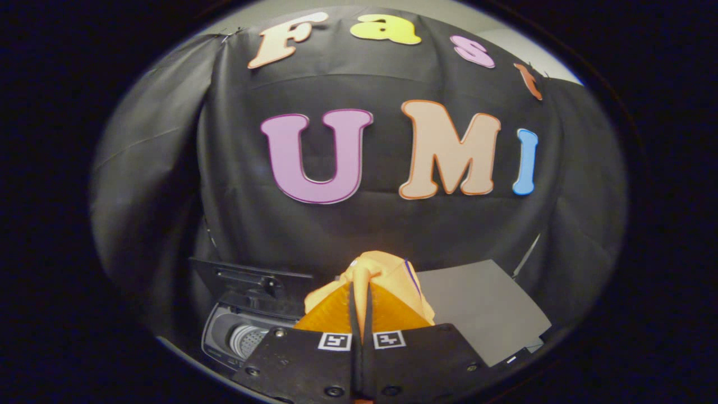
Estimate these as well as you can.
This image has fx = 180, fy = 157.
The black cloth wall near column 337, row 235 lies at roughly 568 millimetres from the camera.
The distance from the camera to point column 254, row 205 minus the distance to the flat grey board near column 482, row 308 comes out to 195 millimetres.
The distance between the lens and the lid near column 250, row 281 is 312 millimetres.
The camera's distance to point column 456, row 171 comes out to 463 millimetres.
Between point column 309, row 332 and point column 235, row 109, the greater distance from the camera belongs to point column 235, row 109.
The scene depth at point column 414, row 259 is 599 millimetres.
